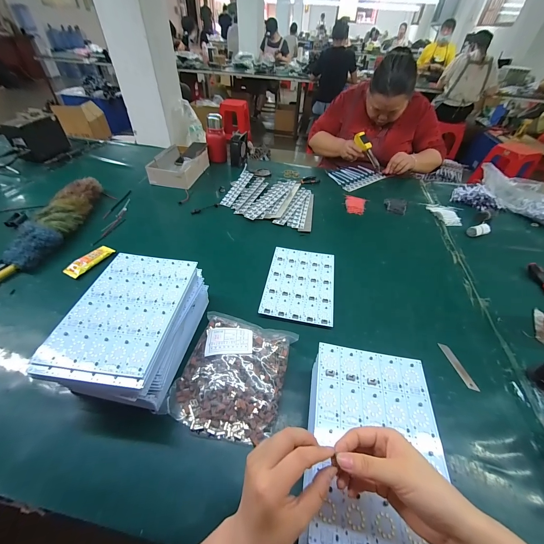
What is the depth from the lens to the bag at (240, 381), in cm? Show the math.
Edge pixels: (242, 320), (210, 437)
Real size across the line of sight: about 21.9 cm
Size in the image = sqrt((242 - 210)^2 + (437 - 320)^2) = 121 px
Focal length: about 250 px
Distance = focal length * real size / size in the image = 250 * 21.9 / 121 = 45.2 cm
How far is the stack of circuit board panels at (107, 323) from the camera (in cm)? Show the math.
Edge pixels: (154, 257), (91, 397)
Real size across the line of sight: about 28.3 cm
Size in the image = sqrt((154 - 91)^2 + (397 - 257)^2) = 154 px
Distance = focal length * real size / size in the image = 250 * 28.3 / 154 = 45.9 cm
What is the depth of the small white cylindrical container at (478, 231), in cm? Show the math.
Edge pixels: (466, 234), (490, 227)
Real size across the line of sight: about 8.2 cm
Size in the image = sqrt((490 - 466)^2 + (234 - 227)^2) = 25 px
Distance = focal length * real size / size in the image = 250 * 8.2 / 25 = 82.0 cm
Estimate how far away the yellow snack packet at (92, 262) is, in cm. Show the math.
Edge pixels: (67, 275), (108, 247)
Real size across the line of sight: about 13.0 cm
Size in the image = sqrt((108 - 67)^2 + (275 - 247)^2) = 50 px
Distance = focal length * real size / size in the image = 250 * 13.0 / 50 = 65.0 cm
